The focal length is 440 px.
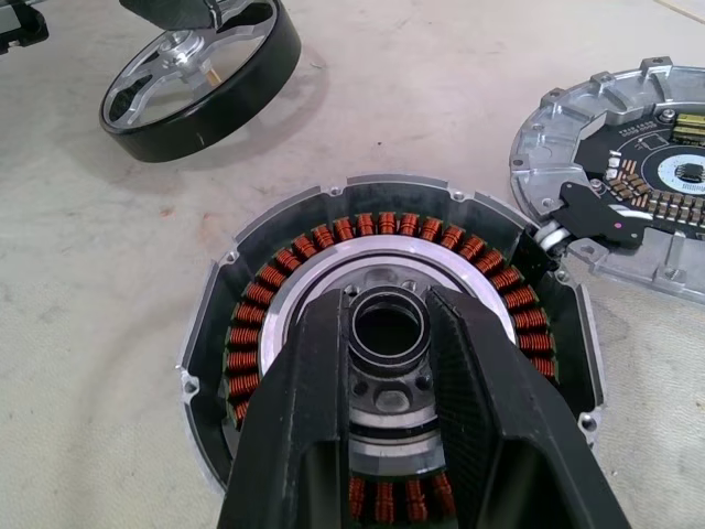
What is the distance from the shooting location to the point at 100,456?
10.7 cm

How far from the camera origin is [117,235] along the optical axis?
0.149 m

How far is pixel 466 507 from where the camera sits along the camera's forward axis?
6.6 cm

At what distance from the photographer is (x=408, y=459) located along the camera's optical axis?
0.275 ft

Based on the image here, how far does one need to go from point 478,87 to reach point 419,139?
37mm

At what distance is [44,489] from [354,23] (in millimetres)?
210

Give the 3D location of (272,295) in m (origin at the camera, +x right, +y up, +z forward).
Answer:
(-0.019, -0.008, 0.109)

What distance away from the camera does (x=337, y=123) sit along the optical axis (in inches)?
6.65

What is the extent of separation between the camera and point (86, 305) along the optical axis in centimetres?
13.3

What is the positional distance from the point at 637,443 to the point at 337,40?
18.9cm

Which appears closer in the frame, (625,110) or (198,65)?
(625,110)

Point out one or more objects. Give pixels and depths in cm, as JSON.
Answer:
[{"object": "spoked rotor", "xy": [238, 83], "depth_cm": 13.4}]

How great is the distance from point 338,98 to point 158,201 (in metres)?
0.081

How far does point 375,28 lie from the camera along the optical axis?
7.89 inches

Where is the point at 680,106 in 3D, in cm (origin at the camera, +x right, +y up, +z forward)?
(9.7, 4.6, 12.5)

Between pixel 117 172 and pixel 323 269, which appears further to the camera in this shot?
pixel 117 172

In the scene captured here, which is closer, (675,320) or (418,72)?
(675,320)

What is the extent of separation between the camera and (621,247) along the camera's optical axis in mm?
99
